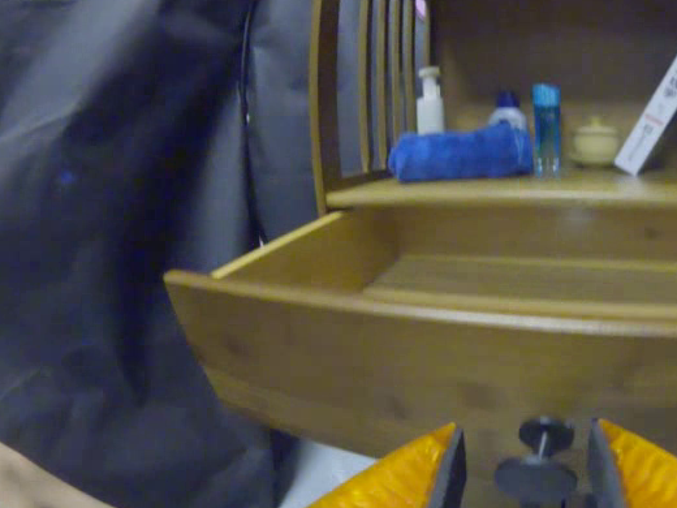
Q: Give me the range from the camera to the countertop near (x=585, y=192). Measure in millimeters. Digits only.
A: 331
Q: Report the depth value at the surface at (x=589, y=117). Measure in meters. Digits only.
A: 0.570
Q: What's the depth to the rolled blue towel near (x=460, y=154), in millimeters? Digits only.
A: 459
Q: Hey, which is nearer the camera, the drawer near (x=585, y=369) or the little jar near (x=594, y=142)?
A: drawer
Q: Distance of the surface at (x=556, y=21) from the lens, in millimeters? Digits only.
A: 551
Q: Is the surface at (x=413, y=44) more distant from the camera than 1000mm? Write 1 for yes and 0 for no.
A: 0
